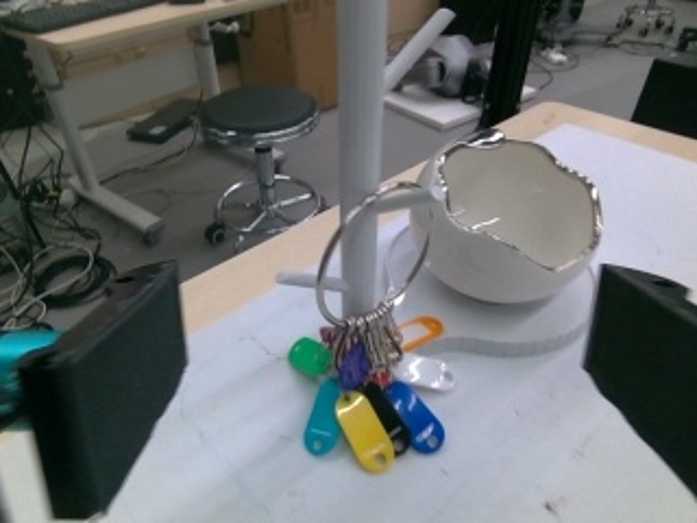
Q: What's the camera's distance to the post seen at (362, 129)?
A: 0.21 m
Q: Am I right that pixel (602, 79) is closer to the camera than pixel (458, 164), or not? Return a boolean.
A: false
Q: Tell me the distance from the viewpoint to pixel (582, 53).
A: 3.13 m
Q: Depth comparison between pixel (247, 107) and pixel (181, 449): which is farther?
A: pixel (247, 107)
